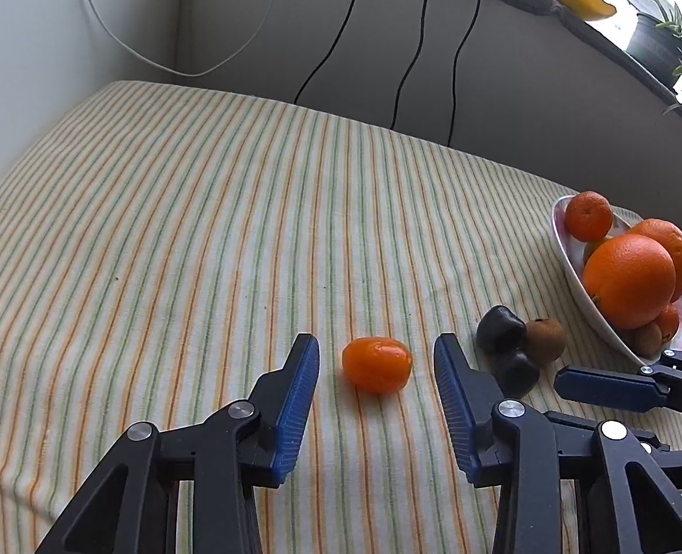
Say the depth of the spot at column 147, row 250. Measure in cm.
15.9
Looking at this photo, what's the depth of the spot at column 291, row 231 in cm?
19.1
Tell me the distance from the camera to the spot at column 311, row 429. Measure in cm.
12.8
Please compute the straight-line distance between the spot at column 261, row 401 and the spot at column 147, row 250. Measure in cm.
11.3
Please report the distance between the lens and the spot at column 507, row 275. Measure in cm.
21.3
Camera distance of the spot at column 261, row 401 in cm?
8.9
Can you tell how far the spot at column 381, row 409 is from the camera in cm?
14.0
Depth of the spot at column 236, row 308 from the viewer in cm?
15.4
